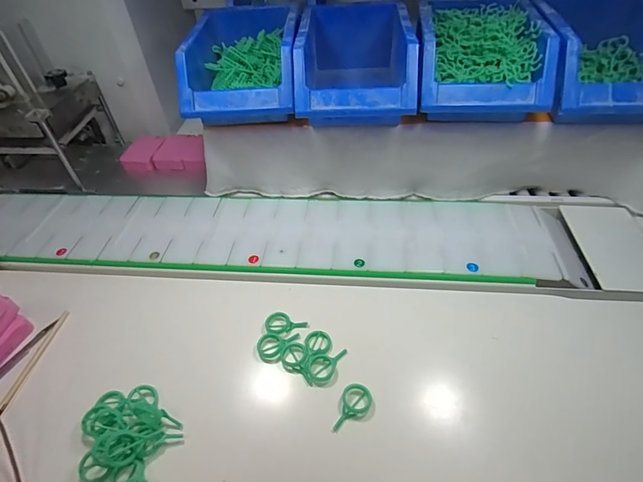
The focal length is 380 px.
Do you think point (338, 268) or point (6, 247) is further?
point (6, 247)

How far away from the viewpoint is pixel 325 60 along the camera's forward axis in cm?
51.8

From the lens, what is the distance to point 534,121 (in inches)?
16.23

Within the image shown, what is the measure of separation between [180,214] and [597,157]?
0.49m

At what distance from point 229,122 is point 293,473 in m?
0.59

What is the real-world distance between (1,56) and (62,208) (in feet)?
0.64

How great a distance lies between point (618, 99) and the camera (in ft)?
1.20

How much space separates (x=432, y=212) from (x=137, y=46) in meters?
0.48

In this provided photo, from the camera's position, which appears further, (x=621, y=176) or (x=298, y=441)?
(x=298, y=441)

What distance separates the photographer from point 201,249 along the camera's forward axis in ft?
1.43

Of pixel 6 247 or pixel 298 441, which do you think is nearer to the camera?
pixel 6 247

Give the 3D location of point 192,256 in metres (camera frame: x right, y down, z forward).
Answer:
(-0.145, 0.018, 0.431)

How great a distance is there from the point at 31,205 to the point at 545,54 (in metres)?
0.64

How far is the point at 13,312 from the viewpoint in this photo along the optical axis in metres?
0.37

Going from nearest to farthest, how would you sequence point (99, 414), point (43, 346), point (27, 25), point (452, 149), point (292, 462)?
point (99, 414) → point (43, 346) → point (452, 149) → point (27, 25) → point (292, 462)

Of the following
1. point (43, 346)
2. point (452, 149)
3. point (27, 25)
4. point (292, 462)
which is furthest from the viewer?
point (292, 462)

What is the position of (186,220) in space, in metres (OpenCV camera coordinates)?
(-0.169, -0.026, 0.476)

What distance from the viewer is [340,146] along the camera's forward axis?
448mm

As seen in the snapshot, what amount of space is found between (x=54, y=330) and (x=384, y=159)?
0.39m

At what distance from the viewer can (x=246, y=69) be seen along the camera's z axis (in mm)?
437

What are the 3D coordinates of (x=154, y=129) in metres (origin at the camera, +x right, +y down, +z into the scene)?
(-0.275, -0.184, 0.628)

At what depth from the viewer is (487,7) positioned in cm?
43.9

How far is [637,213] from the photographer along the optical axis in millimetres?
453
